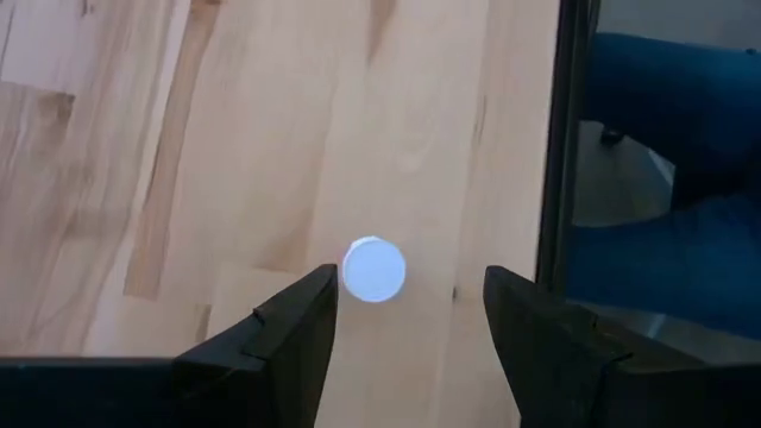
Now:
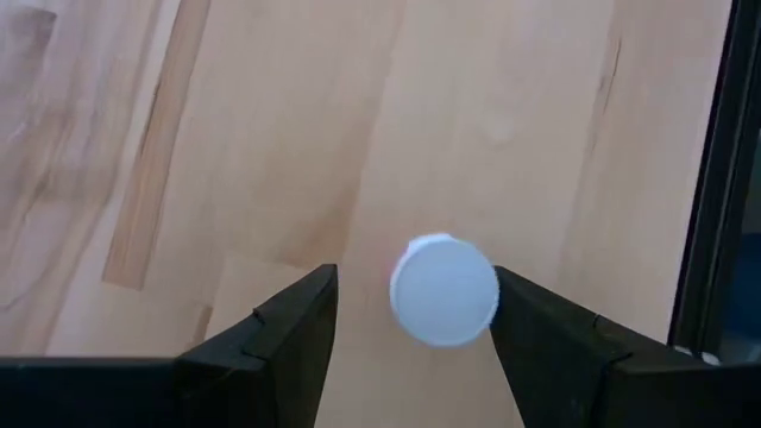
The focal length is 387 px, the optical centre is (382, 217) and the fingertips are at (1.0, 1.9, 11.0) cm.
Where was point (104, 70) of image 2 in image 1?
[115, 135]
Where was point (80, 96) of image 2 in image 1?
[97, 156]
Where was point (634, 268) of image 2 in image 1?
[507, 254]
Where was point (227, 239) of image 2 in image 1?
[220, 254]
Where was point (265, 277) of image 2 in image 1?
[253, 280]
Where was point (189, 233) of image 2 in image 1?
[191, 252]
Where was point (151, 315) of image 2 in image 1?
[164, 318]
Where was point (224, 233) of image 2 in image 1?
[217, 250]
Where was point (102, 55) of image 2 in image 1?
[113, 124]
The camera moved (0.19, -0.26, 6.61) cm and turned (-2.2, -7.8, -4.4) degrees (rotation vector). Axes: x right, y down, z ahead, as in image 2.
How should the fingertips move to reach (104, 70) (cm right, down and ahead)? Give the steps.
Match in image 1: (115, 135)
Lens distortion: small
Without the rotation = (115, 135) rotated by (2.2, 7.8, 4.4) degrees = (191, 109)
Parallax in x = 191 - 104 = 87 px
Pixels from centre = 191 - 382 = -191 px
Depth = (focal length * move right - pixels from centre * move ahead) / parallax = (387 * 0.19 - (-191) * 6.61) / 87 = (73.53 - (-1262.51)) / 87 = 1336.04 / 87 = 15.4 cm
Right of the camera ~ -11.3 cm
Down from the camera ~ -5.9 cm
From the fingertips = (right, down, depth) - fingertips = (-11.3, -5.9, 15.4) - (1.0, 1.9, 11.0) = (-12.3, -7.8, 4.4) cm
Between the fingers? no
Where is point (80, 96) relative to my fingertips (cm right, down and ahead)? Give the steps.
Match in image 1: (97, 156)
Lens distortion: small
Without the rotation = (97, 156) rotated by (2.2, 7.8, 4.4) degrees = (175, 128)
Parallax in x = 175 - 80 = 95 px
Pixels from centre = 175 - 382 = -207 px
Depth = (focal length * move right - pixels from centre * move ahead) / parallax = (387 * 0.19 - (-207) * 6.61) / 95 = (73.53 - (-1368.27)) / 95 = 1441.8 / 95 = 15.2 cm
Right of the camera ~ -12.1 cm
Down from the camera ~ -4.8 cm
From the fingertips = (right, down, depth) - fingertips = (-12.1, -4.8, 15.2) - (1.0, 1.9, 11.0) = (-13.1, -6.7, 4.2) cm
Between the fingers? no
